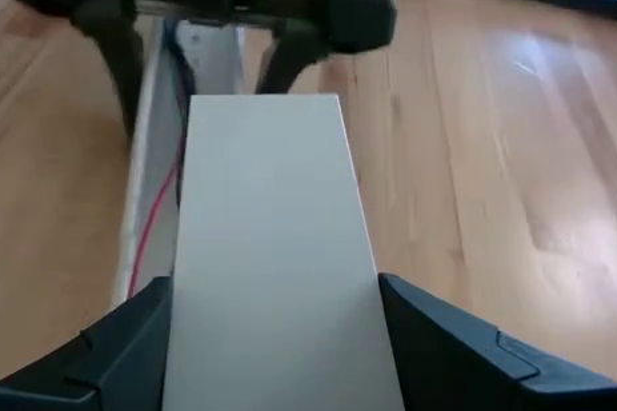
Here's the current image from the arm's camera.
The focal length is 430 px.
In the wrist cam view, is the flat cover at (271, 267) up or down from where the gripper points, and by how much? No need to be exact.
12 millimeters up
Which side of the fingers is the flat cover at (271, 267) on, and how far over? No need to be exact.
6 millimeters to the left
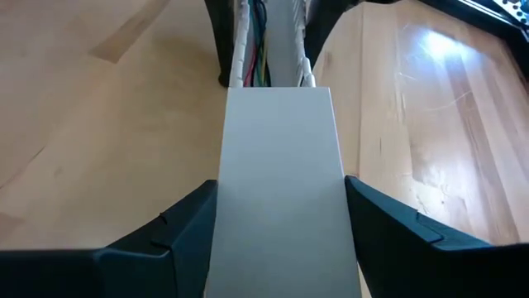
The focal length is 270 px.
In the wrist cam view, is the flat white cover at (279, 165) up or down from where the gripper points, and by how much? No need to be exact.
16 millimeters up
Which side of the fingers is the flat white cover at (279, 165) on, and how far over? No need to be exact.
5 millimeters to the left
